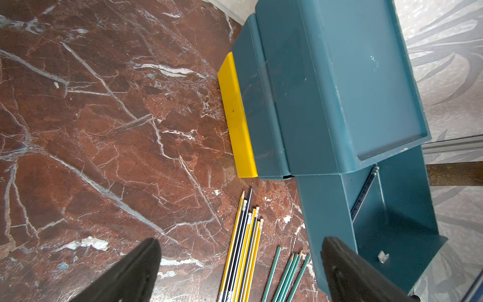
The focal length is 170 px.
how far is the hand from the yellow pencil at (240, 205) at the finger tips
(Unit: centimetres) about 23.9 cm
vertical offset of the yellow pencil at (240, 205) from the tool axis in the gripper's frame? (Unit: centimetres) 15.0 cm down
